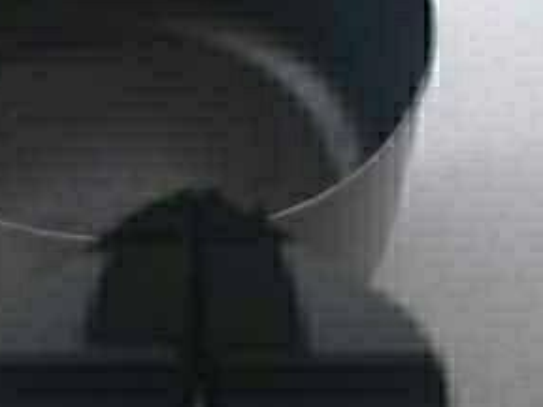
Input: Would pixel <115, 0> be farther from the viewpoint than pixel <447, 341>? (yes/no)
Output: Yes.
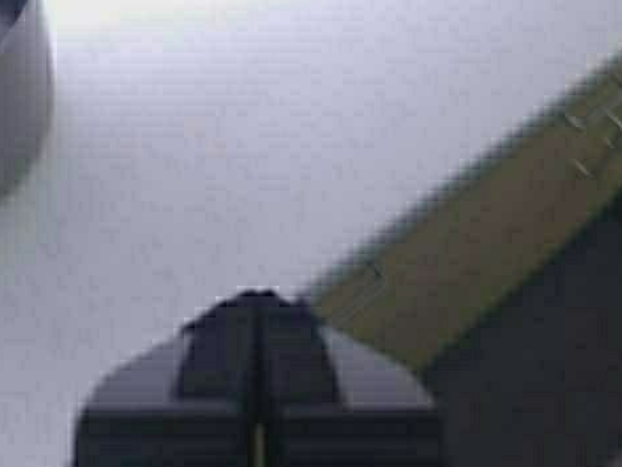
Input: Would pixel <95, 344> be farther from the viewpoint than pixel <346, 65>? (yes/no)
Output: No.
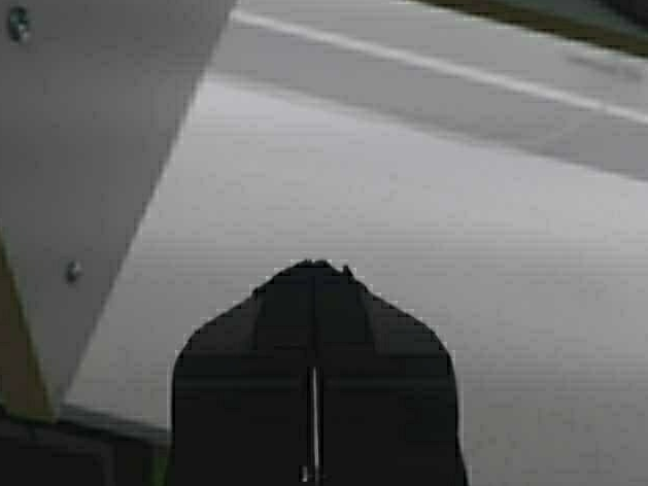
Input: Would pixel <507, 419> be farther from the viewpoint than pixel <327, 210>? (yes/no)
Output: No.
